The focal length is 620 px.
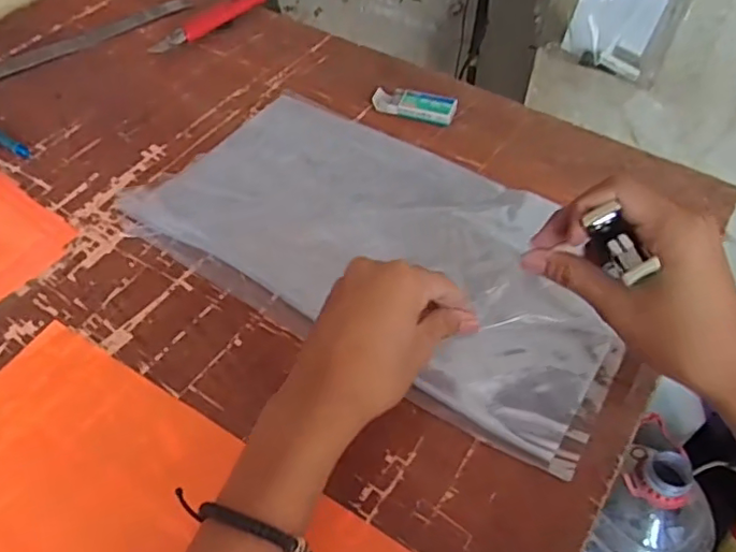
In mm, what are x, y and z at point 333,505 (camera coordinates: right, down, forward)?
(-21, 138, 366)

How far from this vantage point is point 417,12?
1120 mm

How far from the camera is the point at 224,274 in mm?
478

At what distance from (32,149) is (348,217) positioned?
0.30 m

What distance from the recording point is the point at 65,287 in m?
0.47

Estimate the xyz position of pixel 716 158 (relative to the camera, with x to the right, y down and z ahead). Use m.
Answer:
(0.419, -0.140, 0.764)

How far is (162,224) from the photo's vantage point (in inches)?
19.54

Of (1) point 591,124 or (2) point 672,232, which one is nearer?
(2) point 672,232

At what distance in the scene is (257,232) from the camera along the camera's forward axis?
1.653 ft

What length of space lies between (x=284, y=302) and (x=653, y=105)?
54.0cm

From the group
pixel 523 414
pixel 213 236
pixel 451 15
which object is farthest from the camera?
pixel 451 15

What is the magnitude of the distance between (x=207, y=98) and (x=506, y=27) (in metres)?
0.59

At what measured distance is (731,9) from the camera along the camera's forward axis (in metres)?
0.63

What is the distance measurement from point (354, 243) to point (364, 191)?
59 mm

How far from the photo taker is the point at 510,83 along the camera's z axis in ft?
3.45

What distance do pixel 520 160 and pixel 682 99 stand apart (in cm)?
28.2

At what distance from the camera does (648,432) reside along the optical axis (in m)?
0.90

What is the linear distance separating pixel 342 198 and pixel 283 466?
0.29 metres

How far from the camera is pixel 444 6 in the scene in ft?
3.53

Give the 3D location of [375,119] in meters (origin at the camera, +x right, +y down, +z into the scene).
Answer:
(0.007, -0.149, 0.602)

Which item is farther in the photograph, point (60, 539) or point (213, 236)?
point (213, 236)

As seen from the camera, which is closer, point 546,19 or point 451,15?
point 546,19

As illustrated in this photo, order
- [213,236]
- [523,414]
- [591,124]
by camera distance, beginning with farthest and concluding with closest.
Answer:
[591,124]
[213,236]
[523,414]
